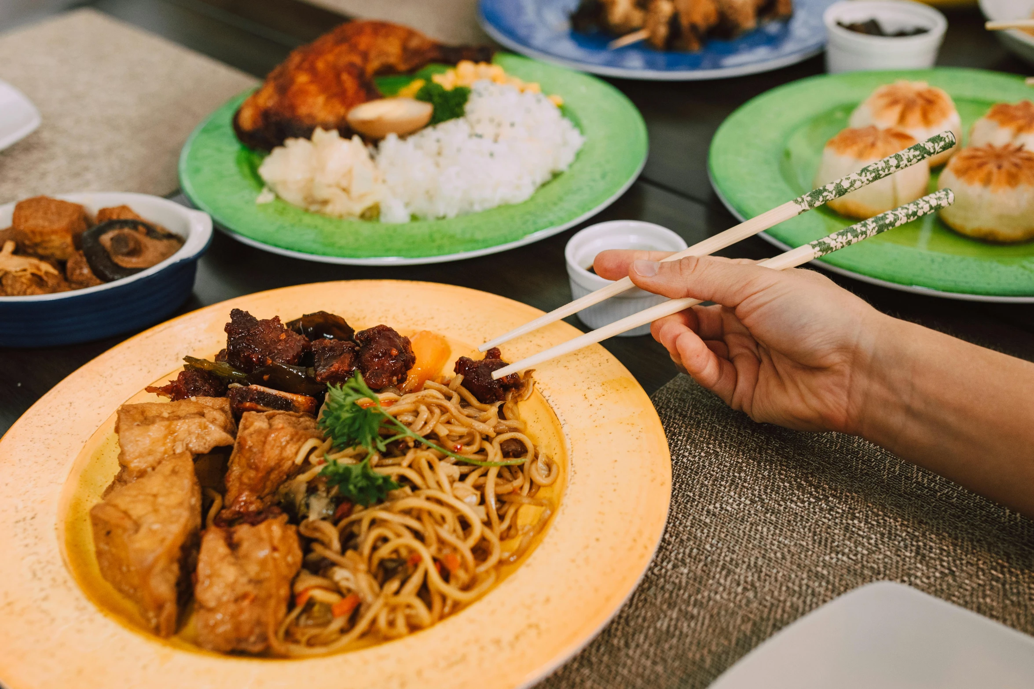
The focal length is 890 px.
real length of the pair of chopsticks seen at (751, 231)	215 mm
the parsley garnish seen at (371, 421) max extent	82 mm
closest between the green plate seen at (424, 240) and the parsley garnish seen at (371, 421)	the parsley garnish
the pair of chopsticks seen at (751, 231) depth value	385 mm
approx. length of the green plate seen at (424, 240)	250 mm
